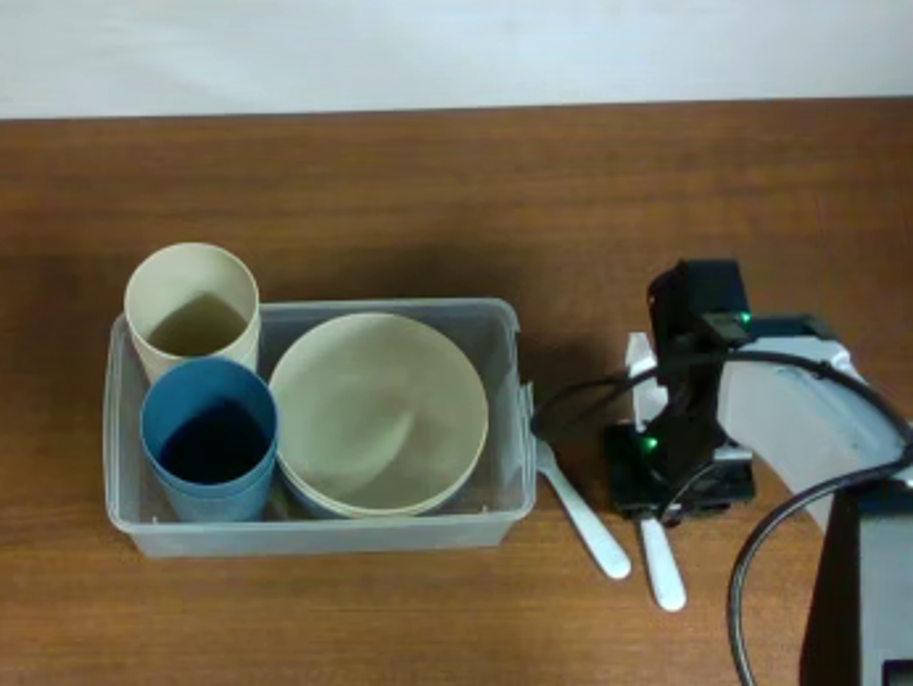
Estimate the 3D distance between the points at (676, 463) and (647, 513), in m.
0.07
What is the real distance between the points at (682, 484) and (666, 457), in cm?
2.7
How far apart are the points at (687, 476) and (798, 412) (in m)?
0.21
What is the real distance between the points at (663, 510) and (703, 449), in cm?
9.3
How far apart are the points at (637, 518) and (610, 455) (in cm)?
5.1
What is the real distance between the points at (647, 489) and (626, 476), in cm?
1.7
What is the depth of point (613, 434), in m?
0.88
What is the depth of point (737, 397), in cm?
67.9
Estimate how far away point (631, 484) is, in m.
0.86
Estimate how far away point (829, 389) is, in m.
0.62
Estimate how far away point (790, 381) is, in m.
0.64
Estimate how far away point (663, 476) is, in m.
0.84
